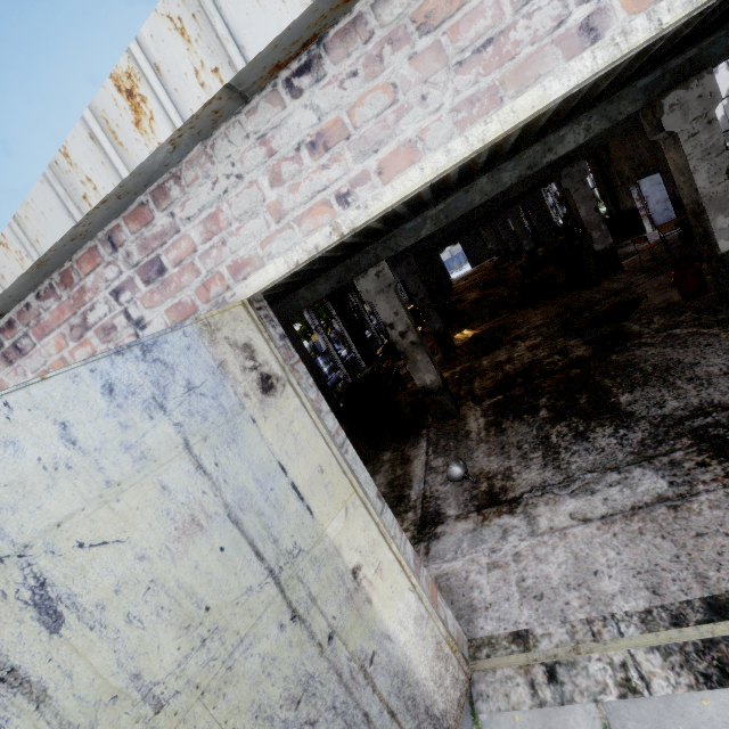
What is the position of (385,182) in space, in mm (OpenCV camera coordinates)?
(134, -1155, 2316)

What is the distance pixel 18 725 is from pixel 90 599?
0.41 metres

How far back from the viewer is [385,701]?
257cm

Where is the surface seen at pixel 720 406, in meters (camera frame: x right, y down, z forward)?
(4.61, 0.54, 4.72)

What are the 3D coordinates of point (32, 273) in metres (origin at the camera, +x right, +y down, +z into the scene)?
(-2.67, -0.73, 2.93)

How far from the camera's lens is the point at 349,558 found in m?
2.71

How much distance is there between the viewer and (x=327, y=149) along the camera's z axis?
2334 mm

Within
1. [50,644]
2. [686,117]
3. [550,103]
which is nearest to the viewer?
[50,644]

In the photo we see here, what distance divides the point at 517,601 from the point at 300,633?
2573 mm

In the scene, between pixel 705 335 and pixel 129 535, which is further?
pixel 705 335

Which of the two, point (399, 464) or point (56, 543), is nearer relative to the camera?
point (56, 543)

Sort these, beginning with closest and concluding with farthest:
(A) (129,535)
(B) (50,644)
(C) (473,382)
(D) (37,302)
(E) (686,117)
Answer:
(B) (50,644) → (A) (129,535) → (D) (37,302) → (E) (686,117) → (C) (473,382)

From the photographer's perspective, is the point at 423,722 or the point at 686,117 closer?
the point at 423,722

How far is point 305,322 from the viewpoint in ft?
75.2

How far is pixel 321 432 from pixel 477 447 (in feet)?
15.7

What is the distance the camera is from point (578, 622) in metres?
3.28

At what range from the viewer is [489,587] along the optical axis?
406 centimetres

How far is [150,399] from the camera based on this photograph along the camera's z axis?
6.72 ft

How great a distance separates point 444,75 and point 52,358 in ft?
12.8

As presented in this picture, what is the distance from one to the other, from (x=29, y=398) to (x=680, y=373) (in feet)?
25.3

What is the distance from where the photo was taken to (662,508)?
3854 mm

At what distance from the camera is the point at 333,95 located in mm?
2236

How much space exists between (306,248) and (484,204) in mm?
11777
